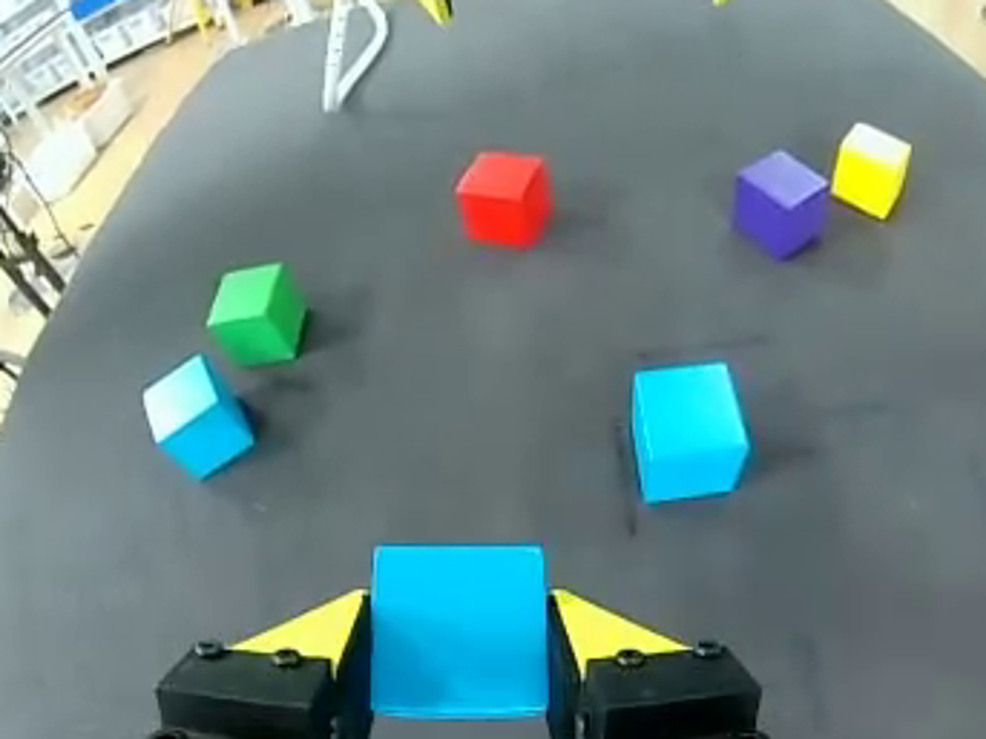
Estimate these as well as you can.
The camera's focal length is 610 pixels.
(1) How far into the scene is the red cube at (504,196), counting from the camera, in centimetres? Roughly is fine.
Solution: ~25 centimetres
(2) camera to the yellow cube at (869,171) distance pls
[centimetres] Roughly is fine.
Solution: ~23 centimetres
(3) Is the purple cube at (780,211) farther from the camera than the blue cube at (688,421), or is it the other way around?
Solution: the purple cube
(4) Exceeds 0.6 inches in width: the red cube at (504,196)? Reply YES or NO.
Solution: YES
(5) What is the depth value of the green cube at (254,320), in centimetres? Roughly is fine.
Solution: ~23 centimetres
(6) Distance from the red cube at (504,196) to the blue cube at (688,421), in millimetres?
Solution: ~128 millimetres
